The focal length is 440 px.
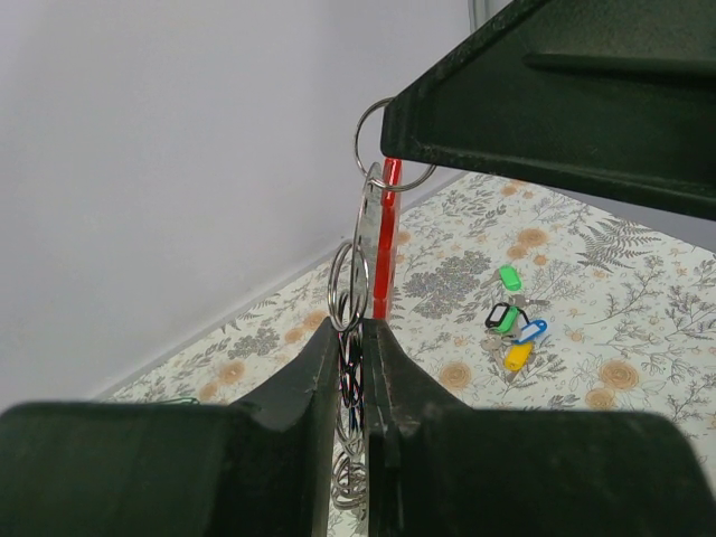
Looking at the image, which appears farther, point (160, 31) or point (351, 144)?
point (351, 144)

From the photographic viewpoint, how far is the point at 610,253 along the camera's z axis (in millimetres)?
622

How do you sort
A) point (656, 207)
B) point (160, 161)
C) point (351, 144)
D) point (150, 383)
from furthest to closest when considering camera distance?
point (351, 144) → point (150, 383) → point (160, 161) → point (656, 207)

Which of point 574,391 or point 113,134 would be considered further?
point 113,134

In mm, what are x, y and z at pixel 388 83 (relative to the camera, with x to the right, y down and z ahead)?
(47, -318, 721)

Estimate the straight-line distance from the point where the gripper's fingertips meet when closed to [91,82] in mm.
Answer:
539

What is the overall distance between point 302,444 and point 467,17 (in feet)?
2.786

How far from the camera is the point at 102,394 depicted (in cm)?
68.8

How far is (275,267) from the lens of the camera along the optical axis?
2.536 feet

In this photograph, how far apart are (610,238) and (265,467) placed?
0.711 meters

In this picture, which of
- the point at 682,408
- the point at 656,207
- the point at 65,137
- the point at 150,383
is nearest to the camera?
the point at 656,207

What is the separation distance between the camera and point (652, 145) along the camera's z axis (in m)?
0.081

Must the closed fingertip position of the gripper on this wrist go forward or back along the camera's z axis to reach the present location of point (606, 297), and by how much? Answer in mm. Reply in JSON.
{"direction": "forward", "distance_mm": 419}

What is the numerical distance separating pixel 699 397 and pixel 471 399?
23.2 centimetres

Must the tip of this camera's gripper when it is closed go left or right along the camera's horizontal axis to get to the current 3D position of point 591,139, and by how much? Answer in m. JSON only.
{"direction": "right", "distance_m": 0.049}

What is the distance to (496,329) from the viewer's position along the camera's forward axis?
0.572m

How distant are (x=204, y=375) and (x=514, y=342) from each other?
17.67 inches

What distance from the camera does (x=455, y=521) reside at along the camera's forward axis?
34 millimetres

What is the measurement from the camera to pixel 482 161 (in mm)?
94

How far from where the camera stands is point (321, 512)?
8.7 cm

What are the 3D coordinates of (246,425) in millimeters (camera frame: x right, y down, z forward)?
(-10, 14, 40)

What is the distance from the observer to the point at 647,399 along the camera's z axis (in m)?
0.459

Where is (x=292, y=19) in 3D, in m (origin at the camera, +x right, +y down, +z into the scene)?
(-0.094, -0.353, 0.597)

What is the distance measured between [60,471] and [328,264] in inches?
29.35

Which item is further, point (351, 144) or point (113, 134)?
point (351, 144)

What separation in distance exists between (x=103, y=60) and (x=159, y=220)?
211 mm

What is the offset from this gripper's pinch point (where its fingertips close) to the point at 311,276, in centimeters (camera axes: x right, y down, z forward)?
(-8.2, -1.4, 61.3)
